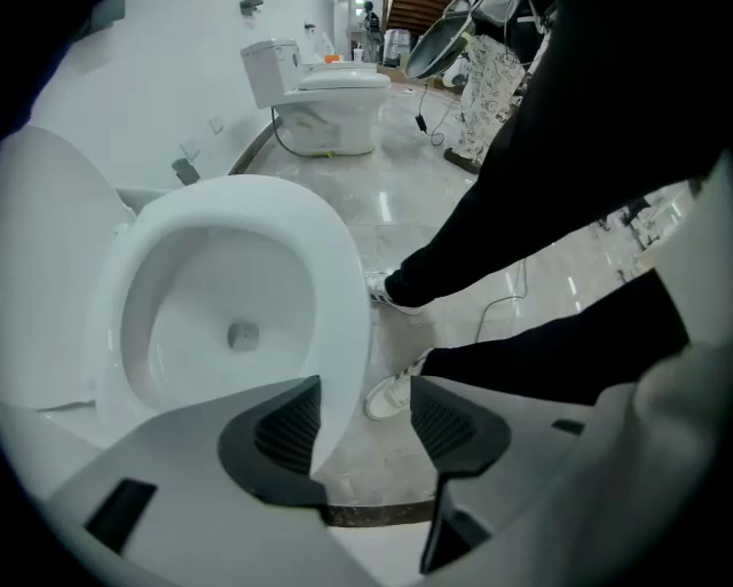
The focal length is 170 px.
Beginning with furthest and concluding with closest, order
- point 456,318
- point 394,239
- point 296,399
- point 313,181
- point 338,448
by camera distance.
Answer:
point 313,181
point 394,239
point 456,318
point 338,448
point 296,399

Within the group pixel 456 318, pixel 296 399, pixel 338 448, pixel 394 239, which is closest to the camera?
pixel 296 399

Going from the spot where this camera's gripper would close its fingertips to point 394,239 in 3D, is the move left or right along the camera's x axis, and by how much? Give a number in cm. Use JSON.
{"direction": "right", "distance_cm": 10.0}

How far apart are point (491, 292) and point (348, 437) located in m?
0.723

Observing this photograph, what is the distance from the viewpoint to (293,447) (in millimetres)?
61

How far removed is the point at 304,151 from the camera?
0.826 metres

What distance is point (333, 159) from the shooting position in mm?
837

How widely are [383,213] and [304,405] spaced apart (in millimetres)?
749

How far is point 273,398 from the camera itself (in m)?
0.061

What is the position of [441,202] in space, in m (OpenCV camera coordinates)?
(0.364, -0.444, 0.752)

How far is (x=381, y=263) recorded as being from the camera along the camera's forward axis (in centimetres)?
62.0

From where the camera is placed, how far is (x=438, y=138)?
1.043m

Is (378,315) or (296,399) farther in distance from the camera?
(378,315)

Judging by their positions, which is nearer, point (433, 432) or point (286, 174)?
point (433, 432)

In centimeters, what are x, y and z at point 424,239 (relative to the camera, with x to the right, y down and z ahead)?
(23.2, -21.9, 66.5)

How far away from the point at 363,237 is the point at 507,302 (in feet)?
2.108

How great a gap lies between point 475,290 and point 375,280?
398mm

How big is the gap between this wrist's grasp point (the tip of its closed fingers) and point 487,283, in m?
0.699

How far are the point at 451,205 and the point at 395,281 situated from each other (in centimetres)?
59.7

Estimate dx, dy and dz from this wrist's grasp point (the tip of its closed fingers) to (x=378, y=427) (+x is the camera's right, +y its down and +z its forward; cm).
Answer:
(2.7, 35.2, 33.6)

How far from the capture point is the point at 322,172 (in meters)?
0.794

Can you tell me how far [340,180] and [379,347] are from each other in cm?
79.4

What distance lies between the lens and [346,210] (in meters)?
0.702

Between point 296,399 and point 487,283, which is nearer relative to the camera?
point 296,399

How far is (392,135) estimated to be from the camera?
38.90 inches

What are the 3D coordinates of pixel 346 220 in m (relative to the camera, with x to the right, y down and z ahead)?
(-0.085, -0.300, 0.683)

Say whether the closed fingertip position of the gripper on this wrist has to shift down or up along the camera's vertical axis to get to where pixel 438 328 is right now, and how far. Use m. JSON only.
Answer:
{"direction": "down", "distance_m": 0.064}
